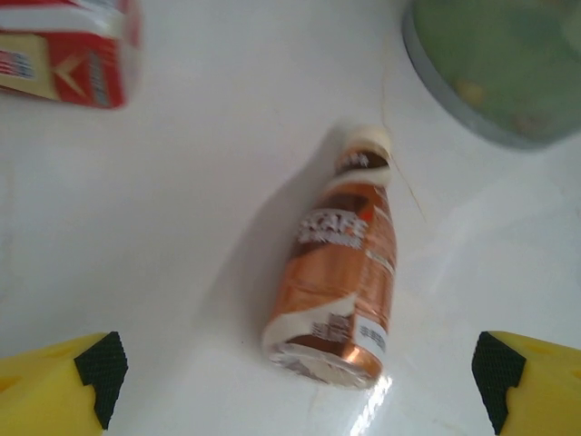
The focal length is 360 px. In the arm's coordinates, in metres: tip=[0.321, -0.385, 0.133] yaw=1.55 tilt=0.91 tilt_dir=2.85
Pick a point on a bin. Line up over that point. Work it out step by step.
Bin: at (490, 74)
Spot straight below the gripper: (229, 363)
Gap right in the image ≈ 0.191 m
Gap up in the image ≈ 0.219 m
Image right, in the arm's axes = (cos(yaw), sin(yaw)) = (cos(1.55), sin(1.55)) = (0.021, 1.000)
Image up, in the arm's axes = (-sin(yaw), cos(yaw)) = (-1.000, 0.021)
Move = gap right × image right + gap up × image up = 0.191 × (0.021, 1.000) + 0.219 × (-1.000, 0.021) = (-0.215, 0.196) m
Target = tip + move = (0.321, -0.385) + (-0.215, 0.196) = (0.106, -0.189) m
Distance to move = √((-0.215)² + 0.196²) = 0.291 m
Already lined up (within 0.02 m)? 0.291 ≥ 0.02, so no
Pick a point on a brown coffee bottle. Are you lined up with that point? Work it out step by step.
Brown coffee bottle: at (340, 273)
Spot straight below the gripper: (229, 363)
Gap right in the image ≈ 0.040 m
Gap up in the image ≈ 0.038 m
Image right, in the arm's axes = (cos(yaw), sin(yaw)) = (cos(1.55), sin(1.55)) = (0.021, 1.000)
Image up, in the arm's axes = (-sin(yaw), cos(yaw)) = (-1.000, 0.021)
Move = gap right × image right + gap up × image up = 0.040 × (0.021, 1.000) + 0.038 × (-1.000, 0.021) = (-0.037, 0.041) m
Target = tip + move = (0.321, -0.385) + (-0.037, 0.041) = (0.284, -0.344) m
Distance to move = √((-0.037)² + 0.041²) = 0.055 m
Lined up (within 0.02 m)? 0.055 ≥ 0.02, so no
